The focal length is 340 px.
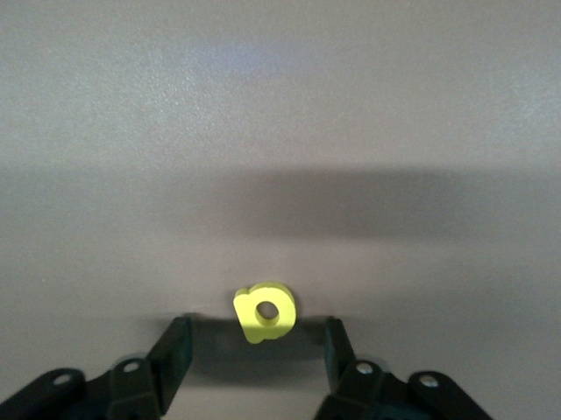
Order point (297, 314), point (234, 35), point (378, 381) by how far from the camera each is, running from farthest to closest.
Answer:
1. point (297, 314)
2. point (234, 35)
3. point (378, 381)

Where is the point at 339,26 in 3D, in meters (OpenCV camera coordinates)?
(0.022, -0.072, 0.132)

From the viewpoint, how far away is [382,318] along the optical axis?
153mm

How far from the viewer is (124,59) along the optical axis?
0.445ft

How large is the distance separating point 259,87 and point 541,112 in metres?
0.11

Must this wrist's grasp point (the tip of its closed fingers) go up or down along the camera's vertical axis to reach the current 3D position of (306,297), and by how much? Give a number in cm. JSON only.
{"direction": "up", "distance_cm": 2.1}

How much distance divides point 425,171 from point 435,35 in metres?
0.05

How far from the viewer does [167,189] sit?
145 millimetres

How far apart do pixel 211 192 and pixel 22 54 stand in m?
0.09

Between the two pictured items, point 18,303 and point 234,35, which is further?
point 18,303

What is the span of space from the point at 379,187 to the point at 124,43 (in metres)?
0.12

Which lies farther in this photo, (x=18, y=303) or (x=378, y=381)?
(x=18, y=303)

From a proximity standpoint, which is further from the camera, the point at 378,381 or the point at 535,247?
the point at 535,247

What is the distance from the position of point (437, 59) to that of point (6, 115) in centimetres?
17.8

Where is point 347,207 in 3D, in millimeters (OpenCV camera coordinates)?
(27, -2, 144)

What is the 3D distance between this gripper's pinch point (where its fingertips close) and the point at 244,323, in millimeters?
21

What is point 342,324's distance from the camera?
0.478 ft

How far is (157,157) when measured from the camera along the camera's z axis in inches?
5.61

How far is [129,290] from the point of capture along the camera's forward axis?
0.503 ft

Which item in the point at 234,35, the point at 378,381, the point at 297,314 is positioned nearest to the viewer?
the point at 378,381

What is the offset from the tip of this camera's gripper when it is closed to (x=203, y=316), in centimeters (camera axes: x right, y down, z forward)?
(-2.5, -1.2, -0.9)

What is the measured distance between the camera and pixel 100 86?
13.8 cm

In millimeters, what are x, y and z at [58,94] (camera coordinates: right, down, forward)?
(-93, -49, 139)

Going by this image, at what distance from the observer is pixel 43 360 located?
16.1 centimetres

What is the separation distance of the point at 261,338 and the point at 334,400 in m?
0.06

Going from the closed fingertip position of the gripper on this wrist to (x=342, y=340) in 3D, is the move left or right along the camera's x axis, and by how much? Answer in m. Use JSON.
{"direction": "right", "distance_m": 0.034}

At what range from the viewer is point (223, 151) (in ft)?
0.46
